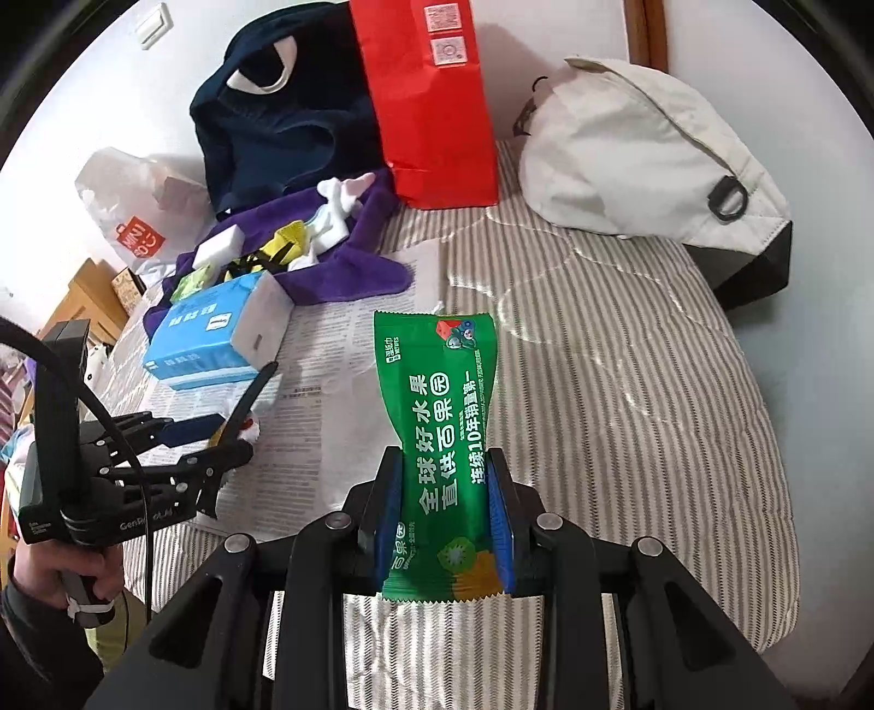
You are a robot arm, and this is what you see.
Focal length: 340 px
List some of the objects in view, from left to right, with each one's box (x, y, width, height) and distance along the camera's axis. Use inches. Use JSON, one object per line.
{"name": "newspaper sheet", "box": [141, 240, 299, 301], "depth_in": 8.7}
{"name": "purple cloth", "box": [143, 170, 269, 170], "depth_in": 10.7}
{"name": "blue tissue pack", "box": [143, 271, 150, 119], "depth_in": 8.7}
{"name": "yellow cloth", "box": [261, 220, 45, 45], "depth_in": 12.2}
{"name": "white sock", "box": [287, 242, 31, 29], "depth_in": 11.5}

